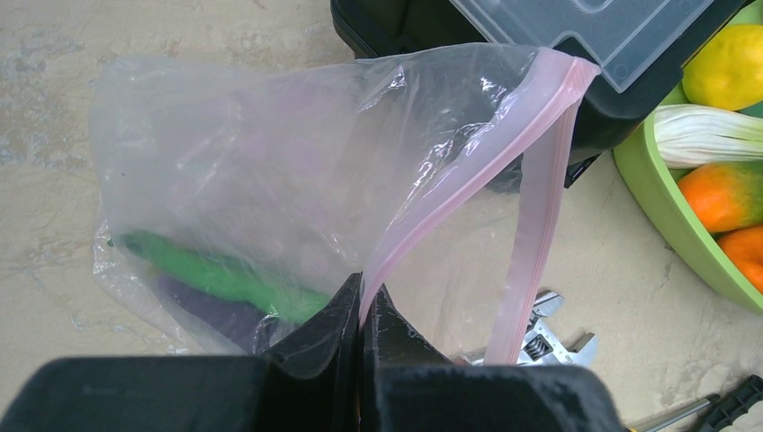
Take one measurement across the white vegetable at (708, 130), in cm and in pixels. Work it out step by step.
Physical size ≈ 5.0 cm
Edges: (708, 107), (708, 162)
Apparent size = 162 - 107 = 55 px
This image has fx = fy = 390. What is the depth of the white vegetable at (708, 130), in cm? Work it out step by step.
Distance = focal length · physical size / apparent size = 390 · 5.0 / 55 = 35.5 cm
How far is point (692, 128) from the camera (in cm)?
34.8
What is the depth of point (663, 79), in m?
0.17
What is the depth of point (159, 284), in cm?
34.5
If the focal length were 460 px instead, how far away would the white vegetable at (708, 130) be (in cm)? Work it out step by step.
Distance = focal length · physical size / apparent size = 460 · 5.0 / 55 = 41.8 cm
